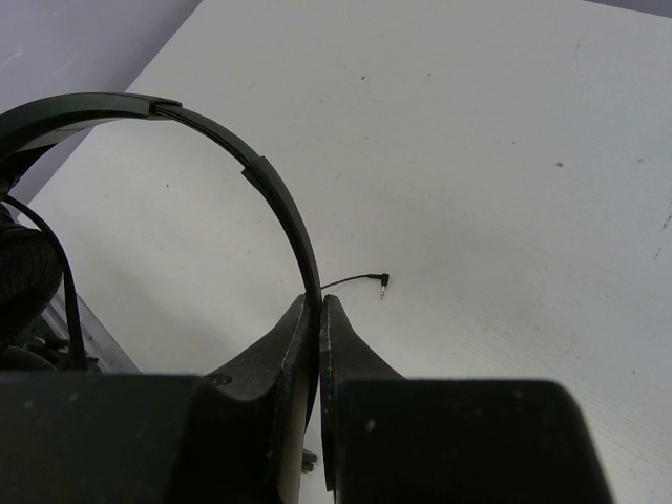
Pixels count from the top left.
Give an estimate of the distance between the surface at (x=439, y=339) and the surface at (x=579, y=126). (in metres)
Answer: Approximately 0.280 metres.
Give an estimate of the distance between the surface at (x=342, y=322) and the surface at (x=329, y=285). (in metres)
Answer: Approximately 0.364 metres.
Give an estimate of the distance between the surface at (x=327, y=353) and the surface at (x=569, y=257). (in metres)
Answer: Approximately 0.389 metres.
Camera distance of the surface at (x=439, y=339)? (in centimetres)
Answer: Approximately 41.5 centimetres.
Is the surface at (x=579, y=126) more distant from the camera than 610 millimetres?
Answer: Nope.
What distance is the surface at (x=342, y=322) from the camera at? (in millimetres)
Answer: Approximately 112 millimetres.
